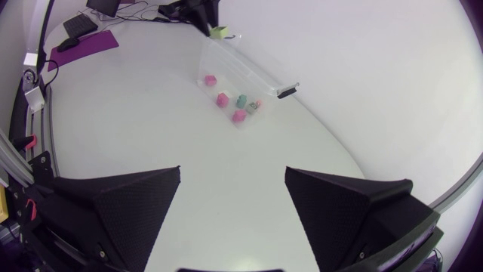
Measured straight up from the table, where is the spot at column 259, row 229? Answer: 0.0 cm
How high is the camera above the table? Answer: 34.2 cm
